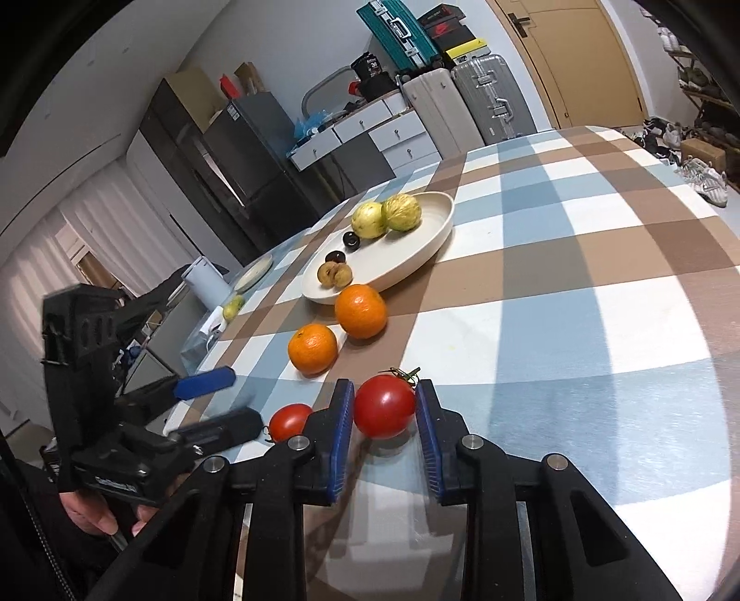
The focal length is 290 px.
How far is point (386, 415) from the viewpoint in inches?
4.75

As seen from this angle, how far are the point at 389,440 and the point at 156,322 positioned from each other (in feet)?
4.923

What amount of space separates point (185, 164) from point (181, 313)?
206.7 cm

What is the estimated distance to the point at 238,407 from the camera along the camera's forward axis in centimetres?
26.1

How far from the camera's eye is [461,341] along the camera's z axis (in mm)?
178

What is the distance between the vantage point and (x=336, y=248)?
0.387 meters

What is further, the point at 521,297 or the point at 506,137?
the point at 506,137

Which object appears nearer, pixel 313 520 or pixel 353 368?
pixel 313 520

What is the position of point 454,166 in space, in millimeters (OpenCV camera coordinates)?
(135, -289, 470)

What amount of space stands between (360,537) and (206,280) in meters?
1.247

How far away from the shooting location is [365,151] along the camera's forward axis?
211.9 cm

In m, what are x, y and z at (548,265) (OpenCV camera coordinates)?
(0.121, -0.040, 0.182)

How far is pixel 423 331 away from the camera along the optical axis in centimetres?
20.3

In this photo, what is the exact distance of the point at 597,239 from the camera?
169mm

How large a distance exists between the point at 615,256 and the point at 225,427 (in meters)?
0.267

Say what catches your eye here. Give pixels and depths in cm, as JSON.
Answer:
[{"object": "red tomato", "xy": [385, 406], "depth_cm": 12.1}]

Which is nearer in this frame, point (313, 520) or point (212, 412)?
point (313, 520)

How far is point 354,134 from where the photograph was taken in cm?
162.1
